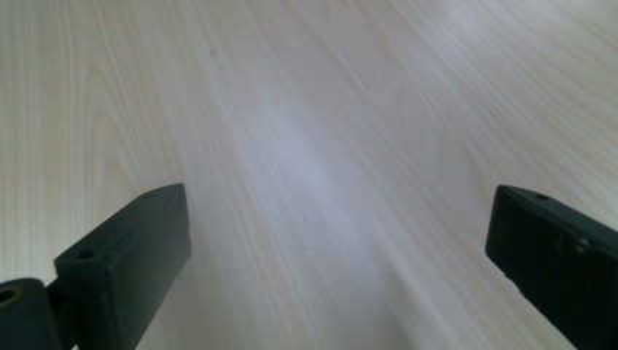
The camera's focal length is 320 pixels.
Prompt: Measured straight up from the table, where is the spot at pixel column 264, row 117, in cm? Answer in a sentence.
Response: The spot at pixel column 264, row 117 is 0.0 centimeters above the table.

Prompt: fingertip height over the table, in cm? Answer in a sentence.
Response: The fingertips are 5.0 centimeters off the table.

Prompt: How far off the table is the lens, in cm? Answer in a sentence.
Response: The camera is 15.3 centimeters above the table.

